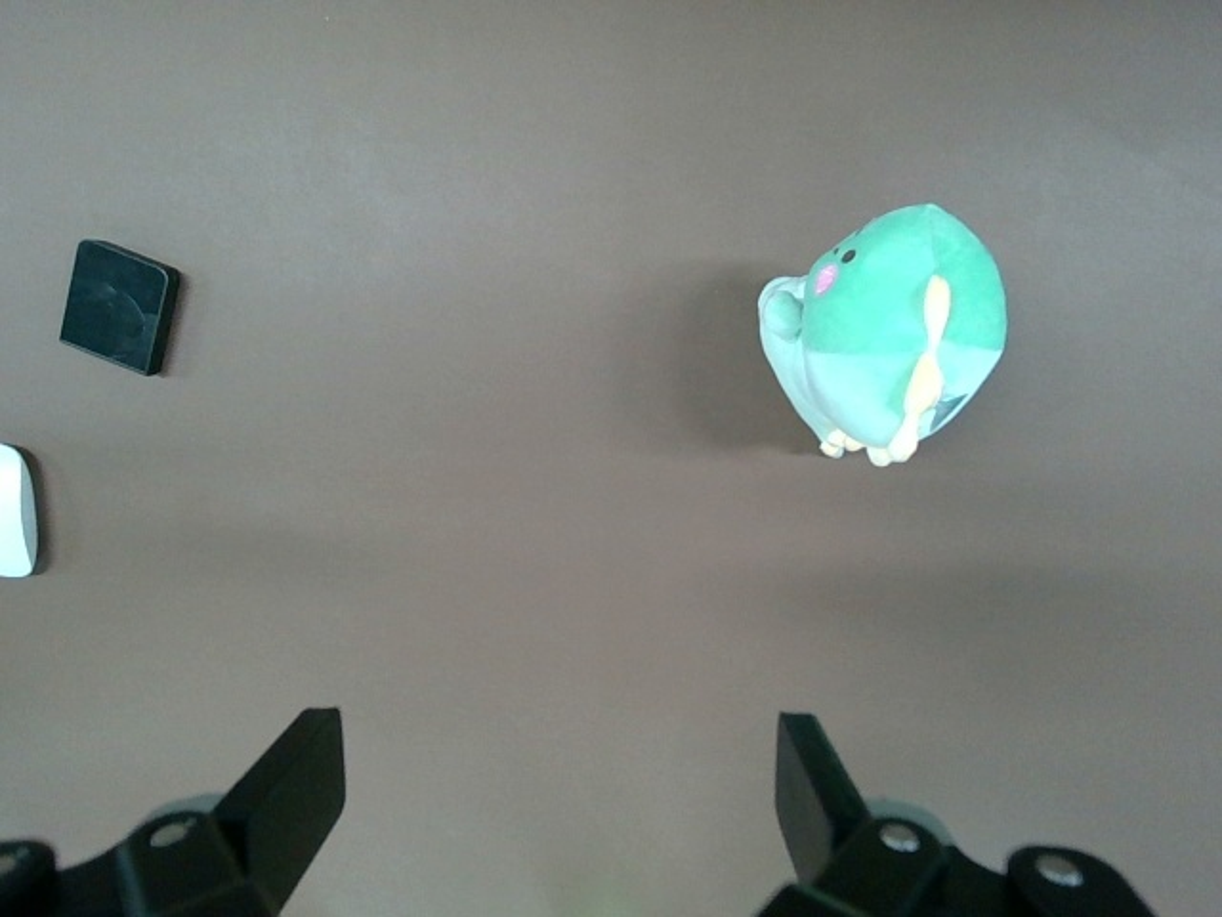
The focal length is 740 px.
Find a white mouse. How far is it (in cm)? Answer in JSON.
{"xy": [20, 520], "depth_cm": 58.6}
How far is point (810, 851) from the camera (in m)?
0.124
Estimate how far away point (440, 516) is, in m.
0.589
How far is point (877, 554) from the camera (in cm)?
57.2
